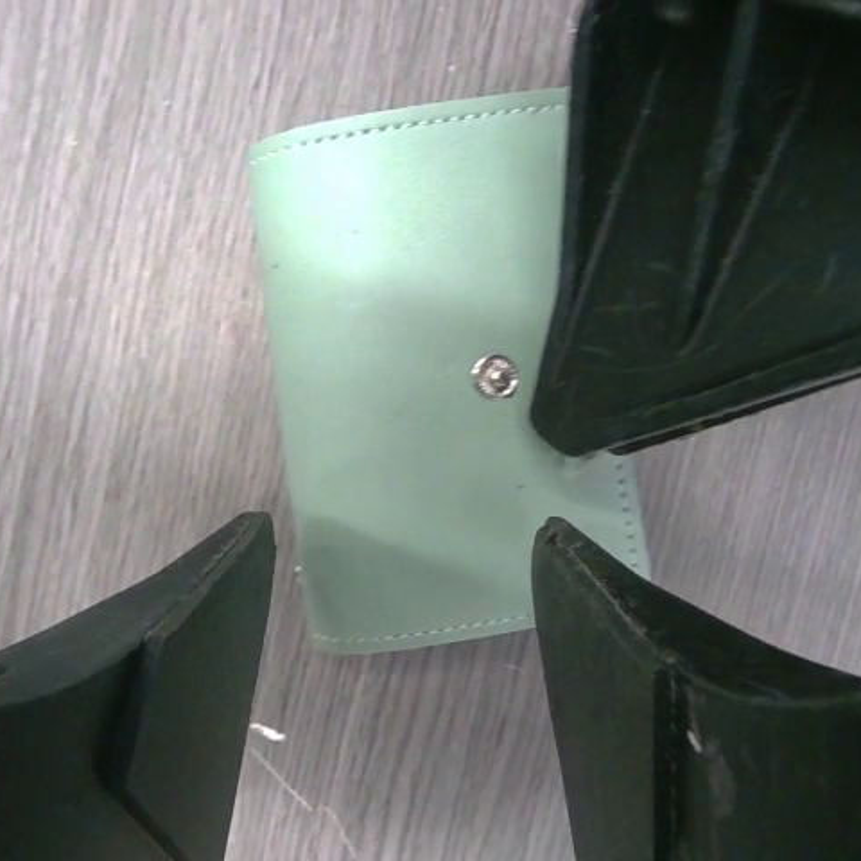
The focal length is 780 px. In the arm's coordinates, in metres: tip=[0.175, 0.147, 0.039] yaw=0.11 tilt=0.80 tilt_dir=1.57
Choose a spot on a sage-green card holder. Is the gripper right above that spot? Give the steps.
Sage-green card holder: pixel (408, 196)
Spot straight below the gripper: (395, 532)
Error right in the picture ~ 0.002 m
Error up in the picture ~ 0.062 m
Picture right, in the arm's axes = (cos(yaw), sin(yaw)) = (cos(0.11), sin(0.11)) = (0.994, 0.110)
Picture up, in the arm's axes = (-sin(yaw), cos(yaw)) = (-0.110, 0.994)
Move = error right * picture right + error up * picture up = 0.002 * (0.994, 0.110) + 0.062 * (-0.110, 0.994) = (-0.005, 0.062) m
Target = tip + move = (0.175, 0.147) + (-0.005, 0.062) = (0.170, 0.209) m
Length of the move = sqrt((-0.005)**2 + 0.062**2) = 0.062 m
Lined up (within 0.02 m)? 0.062 >= 0.02, so no
